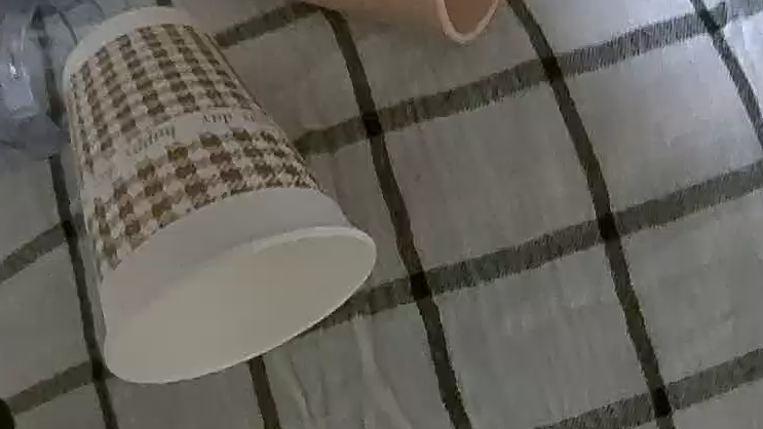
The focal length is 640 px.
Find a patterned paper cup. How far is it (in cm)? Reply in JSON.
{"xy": [220, 249], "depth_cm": 13.0}
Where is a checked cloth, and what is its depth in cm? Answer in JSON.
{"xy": [745, 212], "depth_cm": 16.3}
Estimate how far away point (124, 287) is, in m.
0.14
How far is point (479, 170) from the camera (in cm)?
18.5
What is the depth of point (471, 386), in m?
0.18
